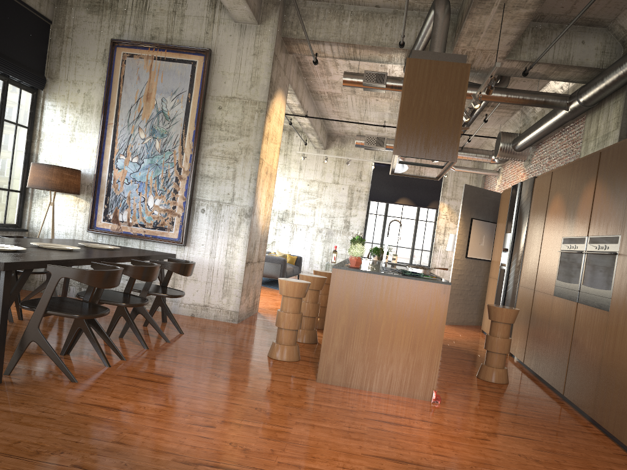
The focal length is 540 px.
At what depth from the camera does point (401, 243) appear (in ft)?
63.7

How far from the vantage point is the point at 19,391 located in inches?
170

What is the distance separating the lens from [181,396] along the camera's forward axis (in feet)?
15.5

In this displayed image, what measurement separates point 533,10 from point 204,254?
5.70 meters

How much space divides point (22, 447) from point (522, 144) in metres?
11.5

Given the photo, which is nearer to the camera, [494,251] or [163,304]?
[163,304]

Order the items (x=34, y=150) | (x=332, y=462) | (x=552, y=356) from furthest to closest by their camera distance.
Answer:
(x=34, y=150) > (x=552, y=356) > (x=332, y=462)

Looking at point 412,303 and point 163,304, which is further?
point 163,304

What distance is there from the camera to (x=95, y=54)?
28.8 ft

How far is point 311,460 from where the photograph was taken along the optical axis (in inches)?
148

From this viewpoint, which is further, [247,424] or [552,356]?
[552,356]

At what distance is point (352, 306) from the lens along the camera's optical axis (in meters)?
5.74

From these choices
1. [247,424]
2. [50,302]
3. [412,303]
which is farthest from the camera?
[412,303]

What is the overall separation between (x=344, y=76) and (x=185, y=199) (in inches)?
138

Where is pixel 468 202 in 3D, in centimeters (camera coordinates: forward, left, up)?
(1198, -341, 110)

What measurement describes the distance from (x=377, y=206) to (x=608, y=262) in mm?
13858

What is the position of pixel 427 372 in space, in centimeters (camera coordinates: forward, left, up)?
(566, -118, -125)

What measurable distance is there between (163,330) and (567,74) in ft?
24.2

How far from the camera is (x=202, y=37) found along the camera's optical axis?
8.58 metres

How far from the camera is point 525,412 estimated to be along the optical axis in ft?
18.8

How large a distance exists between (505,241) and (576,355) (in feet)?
14.0

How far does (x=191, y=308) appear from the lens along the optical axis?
866 centimetres

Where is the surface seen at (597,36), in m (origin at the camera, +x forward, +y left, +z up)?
(8.23, -4.31, 3.28)
